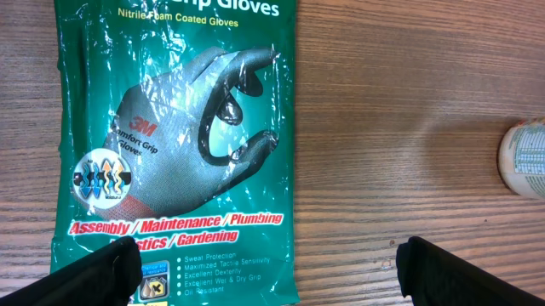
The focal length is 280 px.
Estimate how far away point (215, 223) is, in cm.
15.9
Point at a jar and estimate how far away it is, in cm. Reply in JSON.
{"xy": [524, 159], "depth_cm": 21.0}
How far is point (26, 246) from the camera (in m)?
0.151
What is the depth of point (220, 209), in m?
0.160
